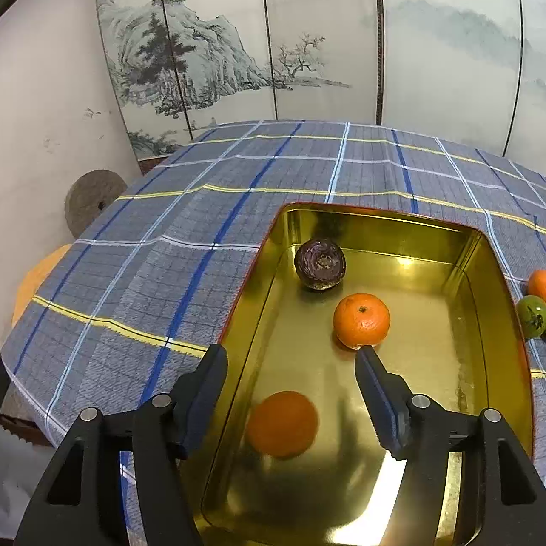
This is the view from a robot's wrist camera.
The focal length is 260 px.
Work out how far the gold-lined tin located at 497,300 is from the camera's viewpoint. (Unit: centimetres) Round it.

14 centimetres

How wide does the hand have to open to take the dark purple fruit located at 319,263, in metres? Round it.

0.04 metres

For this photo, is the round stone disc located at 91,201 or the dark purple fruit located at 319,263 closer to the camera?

The dark purple fruit

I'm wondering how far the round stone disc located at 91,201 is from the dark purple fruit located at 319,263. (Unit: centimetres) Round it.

152 centimetres

